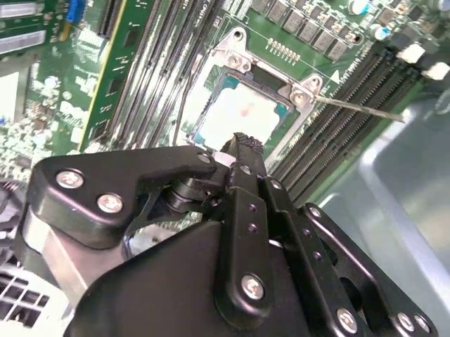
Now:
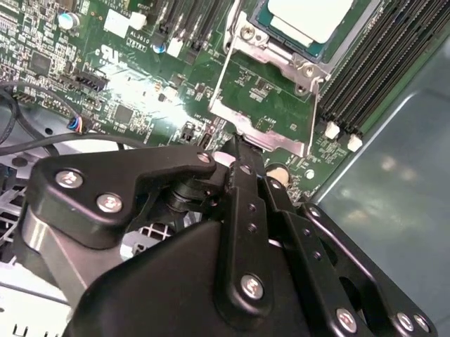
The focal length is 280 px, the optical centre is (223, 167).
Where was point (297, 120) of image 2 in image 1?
hidden
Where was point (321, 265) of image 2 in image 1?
on the gripper
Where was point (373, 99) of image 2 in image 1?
[301, 194]
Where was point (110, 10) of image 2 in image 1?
[76, 128]
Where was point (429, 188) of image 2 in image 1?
hidden
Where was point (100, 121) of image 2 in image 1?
hidden
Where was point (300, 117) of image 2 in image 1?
hidden
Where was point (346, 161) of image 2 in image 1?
hidden
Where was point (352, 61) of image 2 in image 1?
[281, 167]
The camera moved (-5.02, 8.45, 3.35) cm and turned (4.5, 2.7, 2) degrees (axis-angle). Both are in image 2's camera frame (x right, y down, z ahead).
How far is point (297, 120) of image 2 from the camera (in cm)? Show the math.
Match in image 1: hidden, so can't triangulate
Depth by eye ≈ 20.1 cm
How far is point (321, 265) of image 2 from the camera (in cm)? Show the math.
Match in image 1: it moves with the camera, so can't triangulate
Depth by eye ≈ 8.1 cm
